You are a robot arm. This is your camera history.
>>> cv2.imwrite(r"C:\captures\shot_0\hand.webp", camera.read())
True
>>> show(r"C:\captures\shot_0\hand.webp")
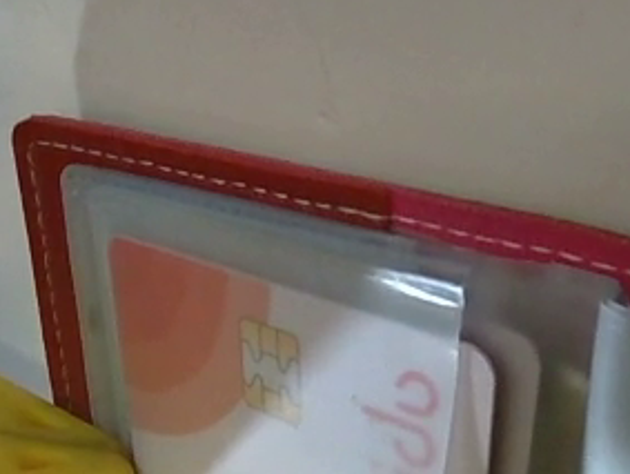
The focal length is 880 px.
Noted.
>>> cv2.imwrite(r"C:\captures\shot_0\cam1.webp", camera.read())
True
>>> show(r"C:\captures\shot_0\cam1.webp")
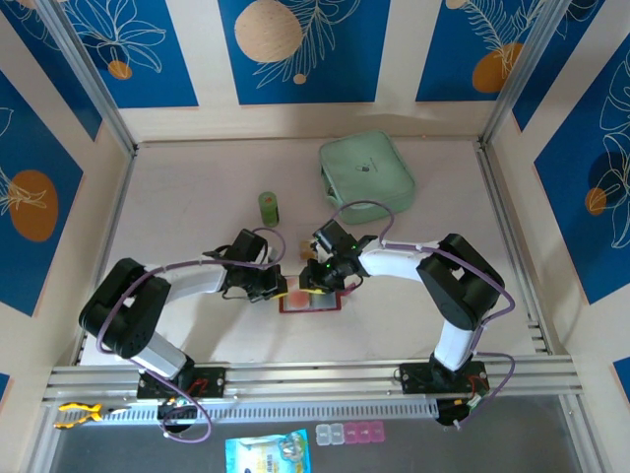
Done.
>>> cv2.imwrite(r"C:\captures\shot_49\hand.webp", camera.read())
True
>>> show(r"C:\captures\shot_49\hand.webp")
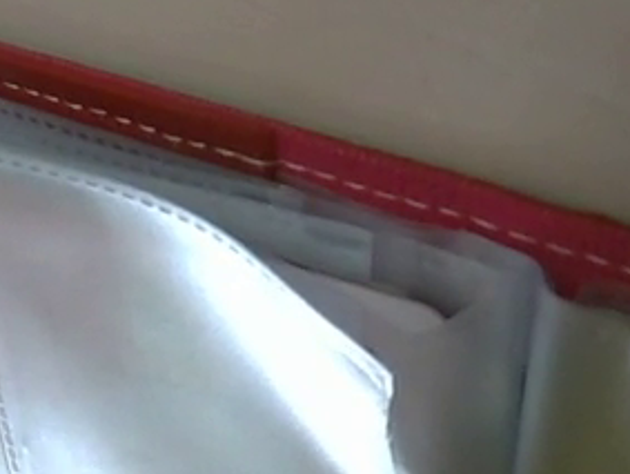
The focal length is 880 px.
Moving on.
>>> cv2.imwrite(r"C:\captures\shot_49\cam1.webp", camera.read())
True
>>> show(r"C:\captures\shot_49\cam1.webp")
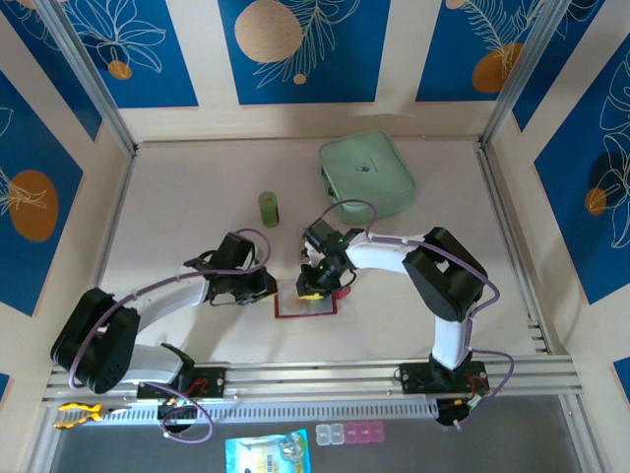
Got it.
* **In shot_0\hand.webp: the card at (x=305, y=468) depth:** 9.9 centimetres
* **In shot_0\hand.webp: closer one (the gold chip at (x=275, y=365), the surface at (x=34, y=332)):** the gold chip at (x=275, y=365)
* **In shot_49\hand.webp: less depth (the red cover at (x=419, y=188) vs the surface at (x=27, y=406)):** the red cover at (x=419, y=188)
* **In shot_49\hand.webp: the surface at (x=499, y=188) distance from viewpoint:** 6.7 centimetres
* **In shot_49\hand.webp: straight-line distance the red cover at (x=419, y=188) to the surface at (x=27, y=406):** 6.7 centimetres
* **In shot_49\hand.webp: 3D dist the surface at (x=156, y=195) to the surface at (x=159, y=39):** 1.4 centimetres
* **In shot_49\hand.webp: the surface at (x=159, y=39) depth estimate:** 8.2 centimetres
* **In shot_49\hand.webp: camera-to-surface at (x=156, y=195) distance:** 8.3 centimetres
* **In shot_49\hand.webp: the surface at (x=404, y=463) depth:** 7.5 centimetres
